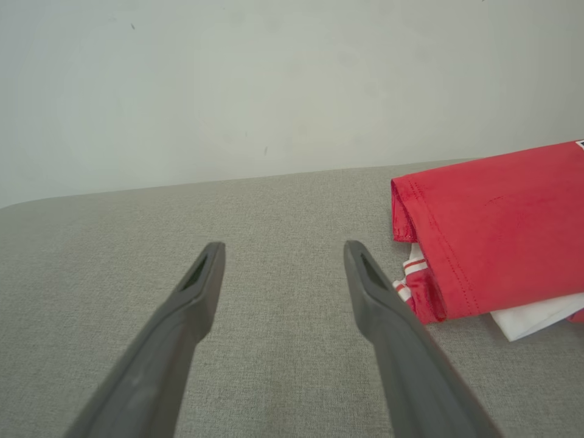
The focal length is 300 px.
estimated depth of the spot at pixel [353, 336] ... 0.204 m.
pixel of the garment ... [525, 225]
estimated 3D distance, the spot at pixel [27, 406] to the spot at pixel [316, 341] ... 0.209 m.
